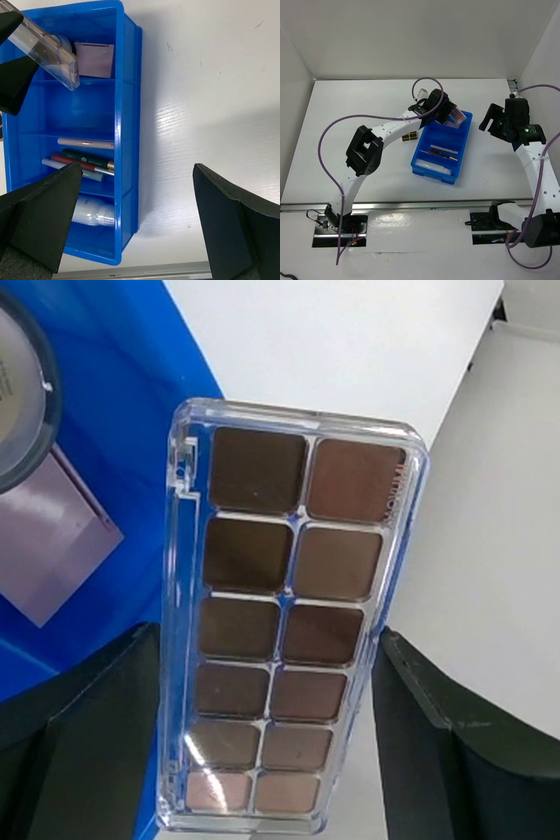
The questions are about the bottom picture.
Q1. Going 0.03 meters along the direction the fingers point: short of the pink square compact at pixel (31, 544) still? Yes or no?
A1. yes

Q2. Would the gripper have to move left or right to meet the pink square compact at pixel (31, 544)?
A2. left

